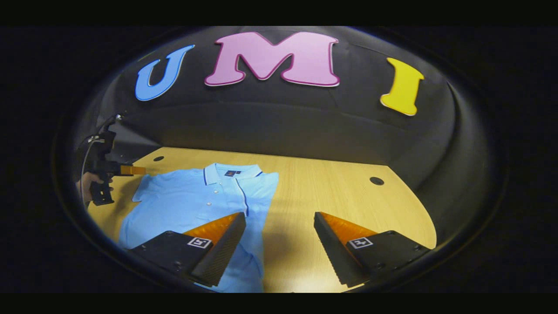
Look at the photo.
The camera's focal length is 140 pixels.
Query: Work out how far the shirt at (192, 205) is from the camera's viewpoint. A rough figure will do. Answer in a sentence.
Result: The distance between the lens and the shirt at (192, 205) is 27 cm.
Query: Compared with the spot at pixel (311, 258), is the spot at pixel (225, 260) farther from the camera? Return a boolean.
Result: False
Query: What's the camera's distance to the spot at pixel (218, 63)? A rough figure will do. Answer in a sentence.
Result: From where the picture was taken, the spot at pixel (218, 63) is about 29 cm away.
